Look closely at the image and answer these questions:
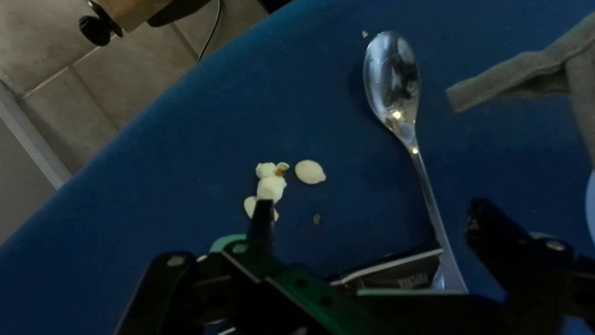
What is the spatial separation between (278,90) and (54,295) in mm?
168

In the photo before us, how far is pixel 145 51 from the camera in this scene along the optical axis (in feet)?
3.51

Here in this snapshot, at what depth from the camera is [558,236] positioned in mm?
214

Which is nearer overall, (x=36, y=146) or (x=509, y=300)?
(x=509, y=300)

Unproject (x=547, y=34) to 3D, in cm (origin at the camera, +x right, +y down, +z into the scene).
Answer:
(15.4, -8.2, 21.9)

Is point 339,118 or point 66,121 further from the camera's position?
point 66,121

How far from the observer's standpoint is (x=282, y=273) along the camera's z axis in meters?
0.10

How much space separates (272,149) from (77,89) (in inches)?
42.73

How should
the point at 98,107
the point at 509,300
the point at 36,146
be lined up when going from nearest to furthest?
the point at 509,300
the point at 36,146
the point at 98,107

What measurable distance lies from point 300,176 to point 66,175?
3.490 feet

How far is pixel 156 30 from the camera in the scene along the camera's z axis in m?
1.07

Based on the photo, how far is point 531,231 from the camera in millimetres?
214

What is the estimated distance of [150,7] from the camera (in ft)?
1.02

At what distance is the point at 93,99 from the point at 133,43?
20.2 cm

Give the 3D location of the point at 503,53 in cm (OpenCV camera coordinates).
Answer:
(12.5, -6.9, 21.6)

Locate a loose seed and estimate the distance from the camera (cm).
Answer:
(310, 172), 20.5 cm

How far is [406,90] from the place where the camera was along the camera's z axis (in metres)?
0.20

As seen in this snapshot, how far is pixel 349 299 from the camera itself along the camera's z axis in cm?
8.5
